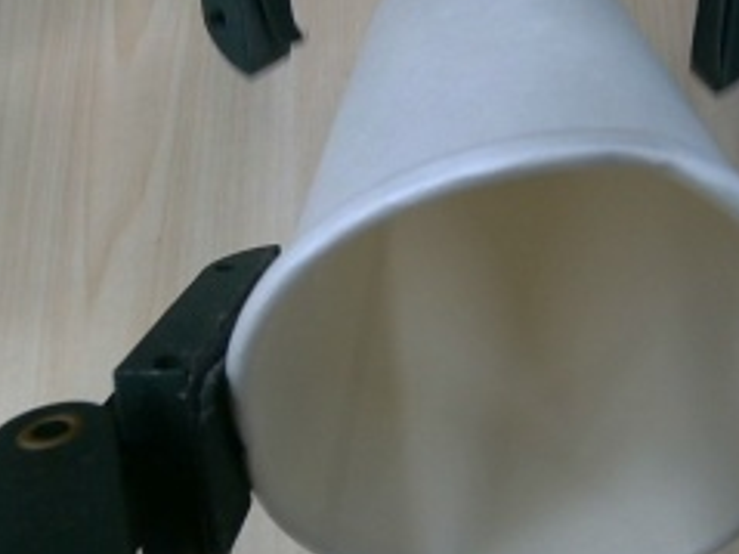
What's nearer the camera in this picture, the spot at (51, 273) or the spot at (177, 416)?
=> the spot at (177, 416)
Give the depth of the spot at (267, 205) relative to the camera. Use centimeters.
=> approximately 20.4 centimeters
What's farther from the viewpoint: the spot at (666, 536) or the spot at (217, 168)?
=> the spot at (217, 168)
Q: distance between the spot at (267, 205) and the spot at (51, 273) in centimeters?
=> approximately 7.6 centimeters
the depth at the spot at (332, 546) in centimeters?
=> approximately 8.1 centimeters
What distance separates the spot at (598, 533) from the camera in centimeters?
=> approximately 8.3 centimeters
